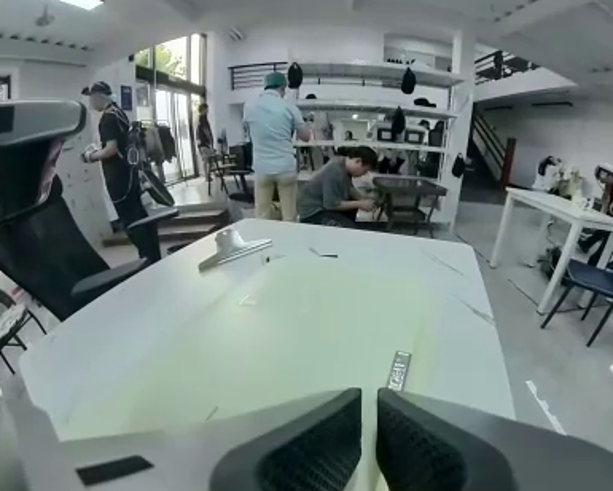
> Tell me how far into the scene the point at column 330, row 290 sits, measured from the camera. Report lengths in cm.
39.3
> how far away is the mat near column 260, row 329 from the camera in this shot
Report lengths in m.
0.325
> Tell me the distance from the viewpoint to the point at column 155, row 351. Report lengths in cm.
30.2
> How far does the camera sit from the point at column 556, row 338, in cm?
92.8
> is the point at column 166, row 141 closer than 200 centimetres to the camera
no
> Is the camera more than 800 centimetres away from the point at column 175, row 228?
no
